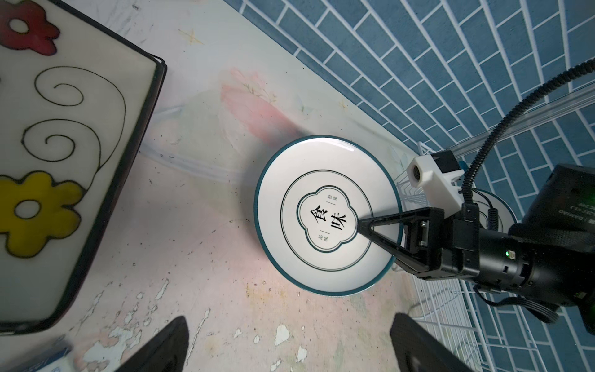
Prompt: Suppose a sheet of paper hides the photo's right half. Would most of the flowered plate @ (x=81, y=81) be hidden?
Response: no

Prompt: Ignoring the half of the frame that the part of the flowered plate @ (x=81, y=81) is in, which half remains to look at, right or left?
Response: right

